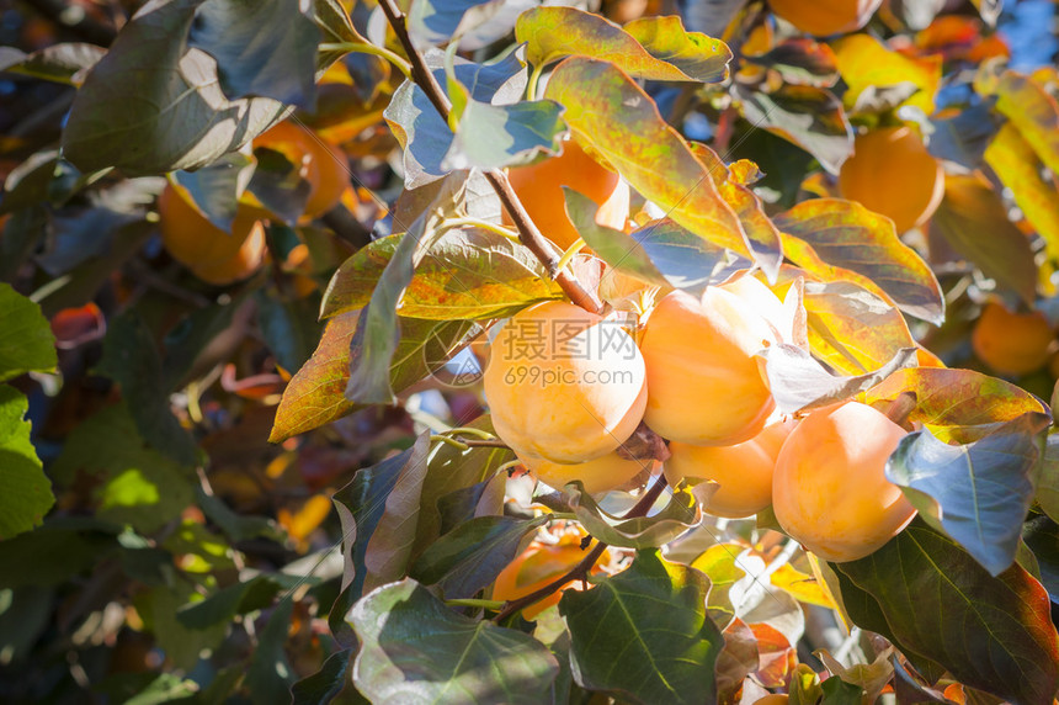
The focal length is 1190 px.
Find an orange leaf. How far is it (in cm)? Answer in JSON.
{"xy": [647, 150], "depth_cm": 43.9}
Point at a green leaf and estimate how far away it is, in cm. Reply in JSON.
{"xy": [447, 277], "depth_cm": 48.8}
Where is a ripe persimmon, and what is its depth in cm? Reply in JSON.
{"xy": [564, 383], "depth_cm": 47.0}
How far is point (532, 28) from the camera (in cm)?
48.6
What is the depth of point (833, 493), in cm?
47.2
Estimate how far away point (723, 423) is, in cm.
48.1
